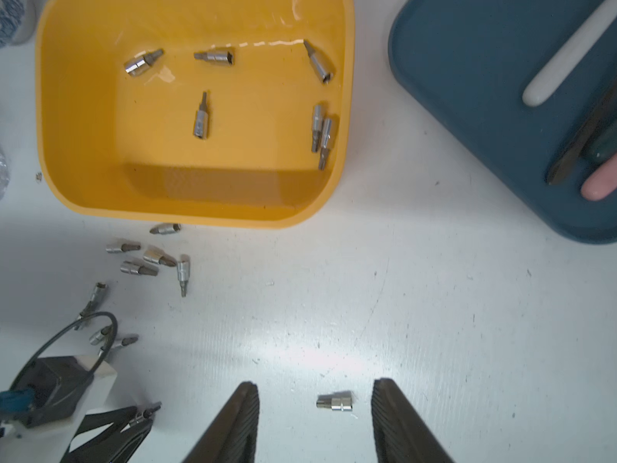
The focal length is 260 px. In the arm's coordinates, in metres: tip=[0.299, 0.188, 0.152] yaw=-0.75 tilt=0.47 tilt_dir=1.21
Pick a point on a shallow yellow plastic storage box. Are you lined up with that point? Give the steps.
Shallow yellow plastic storage box: pixel (127, 164)
Where the gripper would land: (325, 294)
Gap right in the picture ≈ -0.202 m
Gap up in the picture ≈ 0.115 m
Picture right, in the arm's axes = (cos(yaw), sin(yaw)) = (cos(-0.75), sin(-0.75)) = (0.732, -0.682)
Picture up, in the arm's axes = (-sin(yaw), cos(yaw)) = (0.682, 0.732)
Move = gap right × picture right + gap up × picture up = -0.202 × (0.732, -0.682) + 0.115 × (0.682, 0.732) = (-0.069, 0.222) m
Target = tip + move = (0.299, 0.188) + (-0.069, 0.222) = (0.230, 0.410) m
Distance to move = √((-0.069)² + 0.222²) = 0.232 m
Lined up (within 0.02 m)? 0.232 ≥ 0.02, so no
